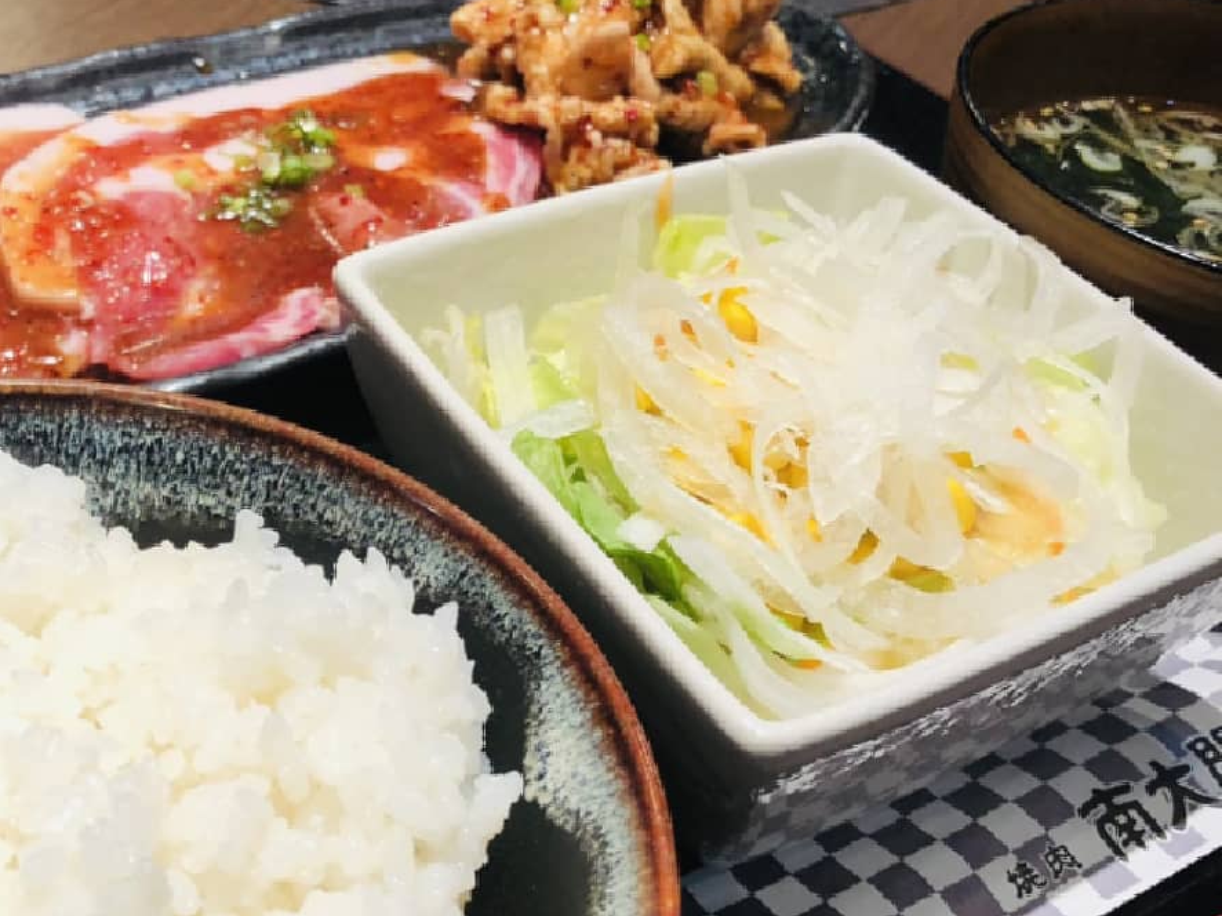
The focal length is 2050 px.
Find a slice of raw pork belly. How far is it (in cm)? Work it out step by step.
Location: (203, 232)
Edge pixels: (11, 276), (534, 142)
Size in pixels = sqrt((534 - 11)**2 + (276 - 142)**2) = 540 px
Physical size ~ 12.3 cm
Distance from the camera = focal length * physical size / size in pixels = 2050 * 12.3 / 540 = 46.7 cm
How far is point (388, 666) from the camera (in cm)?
33.2
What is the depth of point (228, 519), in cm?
35.5
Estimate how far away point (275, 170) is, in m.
0.478
